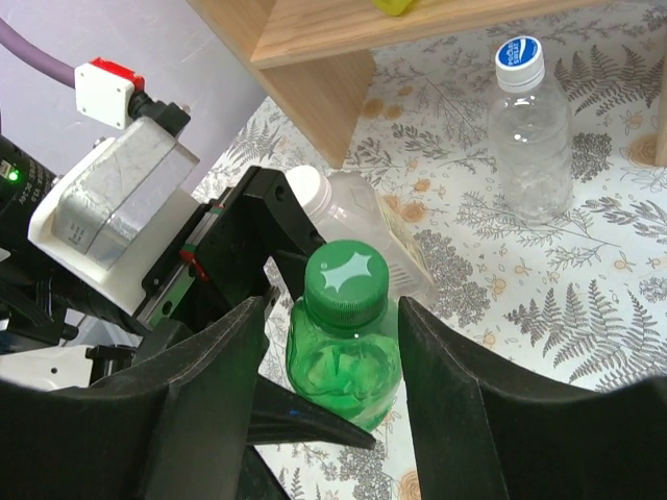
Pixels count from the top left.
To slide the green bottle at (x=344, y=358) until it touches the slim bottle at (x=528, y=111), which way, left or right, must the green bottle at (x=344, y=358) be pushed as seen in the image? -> right
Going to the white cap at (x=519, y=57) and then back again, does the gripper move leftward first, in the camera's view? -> no
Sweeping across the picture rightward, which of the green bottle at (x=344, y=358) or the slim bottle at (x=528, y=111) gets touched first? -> the green bottle
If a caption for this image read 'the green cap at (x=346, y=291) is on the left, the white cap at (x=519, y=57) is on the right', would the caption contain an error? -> no
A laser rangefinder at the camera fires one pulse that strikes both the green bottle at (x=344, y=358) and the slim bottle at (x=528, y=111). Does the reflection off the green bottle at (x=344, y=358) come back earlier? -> yes
